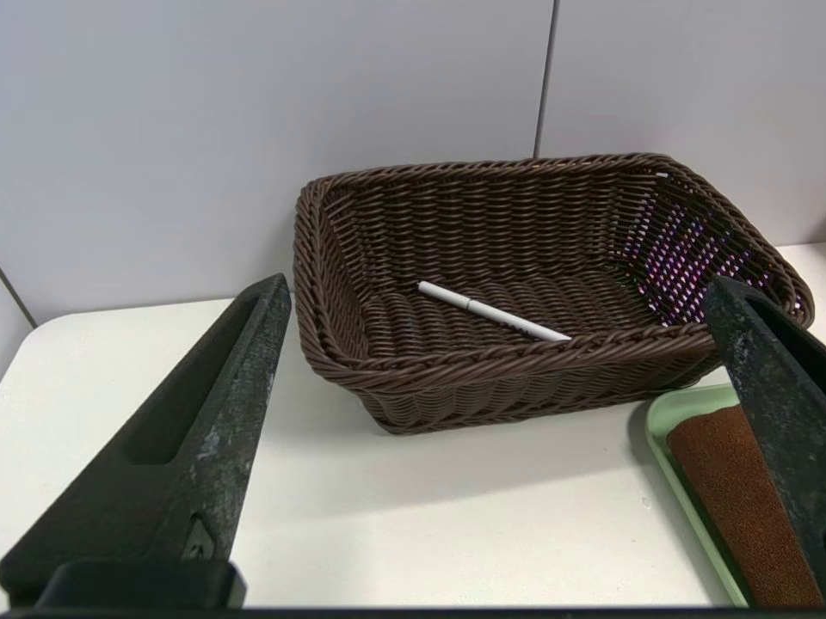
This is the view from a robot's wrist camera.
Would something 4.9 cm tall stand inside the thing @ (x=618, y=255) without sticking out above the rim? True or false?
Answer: true
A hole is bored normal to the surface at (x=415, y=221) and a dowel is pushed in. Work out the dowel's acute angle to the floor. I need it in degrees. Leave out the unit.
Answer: 8
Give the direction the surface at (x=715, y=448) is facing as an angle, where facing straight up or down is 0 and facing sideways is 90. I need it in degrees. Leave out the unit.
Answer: 50
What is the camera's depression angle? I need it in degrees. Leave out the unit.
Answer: 41
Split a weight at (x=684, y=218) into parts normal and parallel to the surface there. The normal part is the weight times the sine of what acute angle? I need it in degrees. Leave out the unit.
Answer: 10
